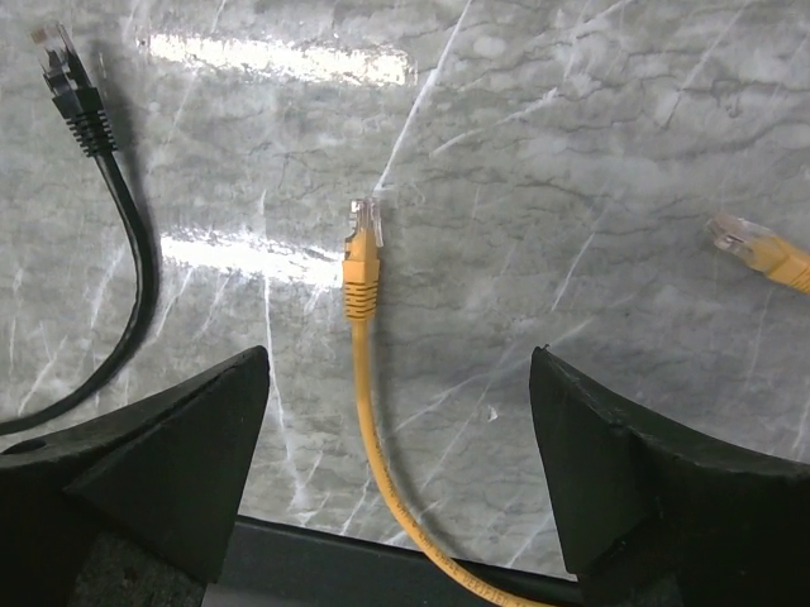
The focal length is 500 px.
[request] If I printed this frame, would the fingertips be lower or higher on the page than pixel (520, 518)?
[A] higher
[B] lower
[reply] [A] higher
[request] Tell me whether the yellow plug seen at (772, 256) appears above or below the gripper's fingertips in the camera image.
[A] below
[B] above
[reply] [B] above
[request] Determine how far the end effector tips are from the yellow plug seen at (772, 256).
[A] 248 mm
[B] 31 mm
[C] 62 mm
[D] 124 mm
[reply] [D] 124 mm
